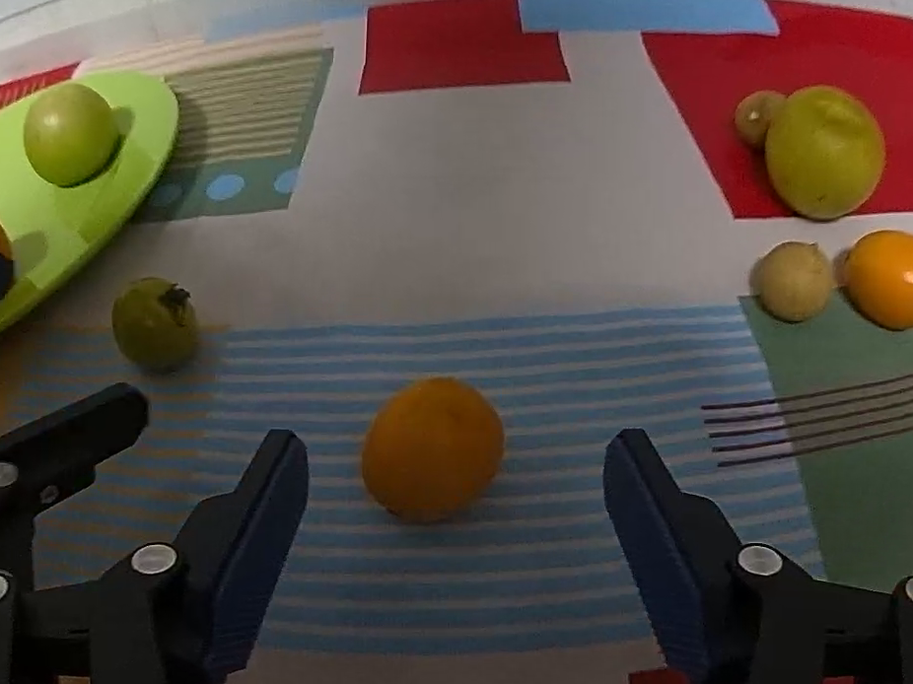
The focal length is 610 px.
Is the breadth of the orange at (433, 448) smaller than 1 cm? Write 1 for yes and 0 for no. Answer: 0
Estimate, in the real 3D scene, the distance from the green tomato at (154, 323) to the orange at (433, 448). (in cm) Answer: Around 9.8 cm
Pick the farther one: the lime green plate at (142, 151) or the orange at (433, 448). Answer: The lime green plate
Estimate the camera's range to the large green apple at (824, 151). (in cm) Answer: Around 18.5 cm
